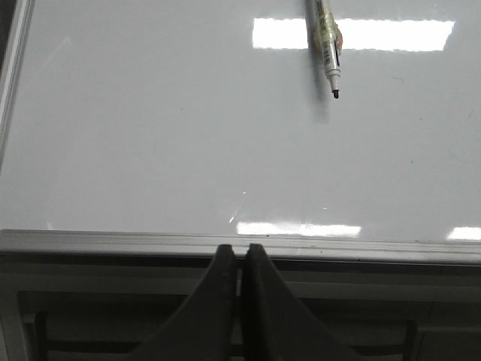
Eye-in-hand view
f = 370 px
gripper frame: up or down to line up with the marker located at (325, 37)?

up

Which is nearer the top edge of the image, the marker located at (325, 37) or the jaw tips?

the marker located at (325, 37)

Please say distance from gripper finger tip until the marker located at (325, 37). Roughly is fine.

30cm

